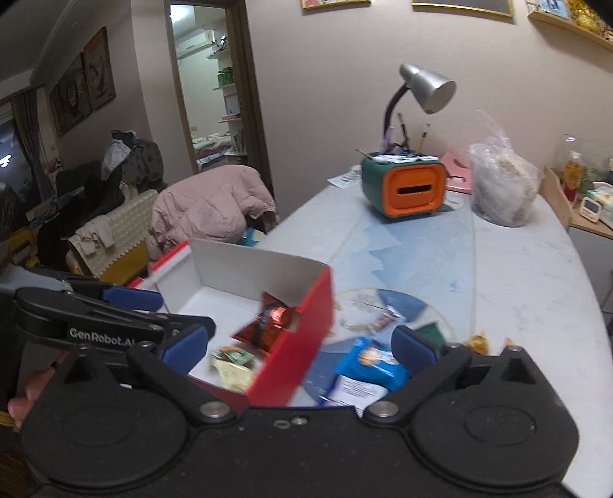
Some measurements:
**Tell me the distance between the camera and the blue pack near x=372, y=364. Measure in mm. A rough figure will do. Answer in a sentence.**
By my estimate, the blue pack near x=372, y=364 is 328 mm from the camera.

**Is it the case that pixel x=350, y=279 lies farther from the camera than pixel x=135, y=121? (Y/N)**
N.

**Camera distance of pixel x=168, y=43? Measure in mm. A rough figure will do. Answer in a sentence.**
The estimated depth of pixel x=168, y=43 from the camera is 1517 mm.

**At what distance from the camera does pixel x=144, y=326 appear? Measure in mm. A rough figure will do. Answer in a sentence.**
The picture puts pixel x=144, y=326 at a depth of 131 mm.

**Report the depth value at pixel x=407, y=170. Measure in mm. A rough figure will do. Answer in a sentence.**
The distance from the camera to pixel x=407, y=170 is 605 mm.

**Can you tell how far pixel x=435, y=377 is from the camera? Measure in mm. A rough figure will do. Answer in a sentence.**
Looking through the camera, pixel x=435, y=377 is about 68 mm away.

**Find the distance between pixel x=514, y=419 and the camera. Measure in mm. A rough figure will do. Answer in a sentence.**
Pixel x=514, y=419 is at a depth of 43 mm.

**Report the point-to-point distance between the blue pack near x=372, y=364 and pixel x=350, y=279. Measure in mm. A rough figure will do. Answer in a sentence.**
The segment joining the blue pack near x=372, y=364 and pixel x=350, y=279 has a length of 213 mm.

